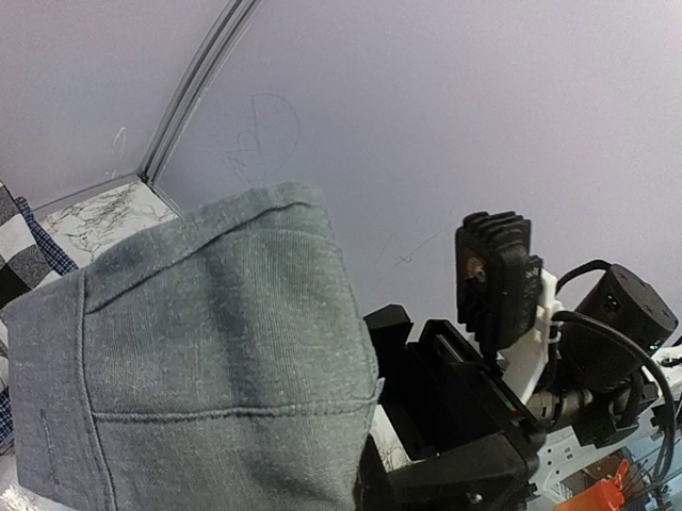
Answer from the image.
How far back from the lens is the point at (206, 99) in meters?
It's roughly 0.521 metres from the lens.

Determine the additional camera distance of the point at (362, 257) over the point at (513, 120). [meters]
Around 0.137 metres deeper.

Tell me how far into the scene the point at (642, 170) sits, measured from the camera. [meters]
Somewhere near 0.399 metres.

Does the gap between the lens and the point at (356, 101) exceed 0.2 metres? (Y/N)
Y

